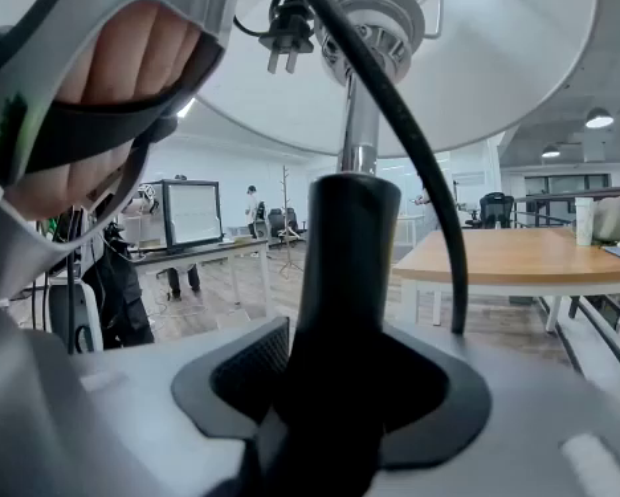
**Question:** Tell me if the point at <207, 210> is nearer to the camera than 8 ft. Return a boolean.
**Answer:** true

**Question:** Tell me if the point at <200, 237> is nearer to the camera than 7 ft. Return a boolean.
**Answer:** true

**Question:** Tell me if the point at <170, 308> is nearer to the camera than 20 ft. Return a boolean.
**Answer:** true

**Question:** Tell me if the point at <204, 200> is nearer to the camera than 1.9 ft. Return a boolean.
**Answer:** false

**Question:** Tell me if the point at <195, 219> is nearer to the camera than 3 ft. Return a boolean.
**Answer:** false

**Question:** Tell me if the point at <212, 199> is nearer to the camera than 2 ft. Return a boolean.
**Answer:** false

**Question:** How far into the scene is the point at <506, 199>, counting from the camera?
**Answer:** approximately 7.0 ft

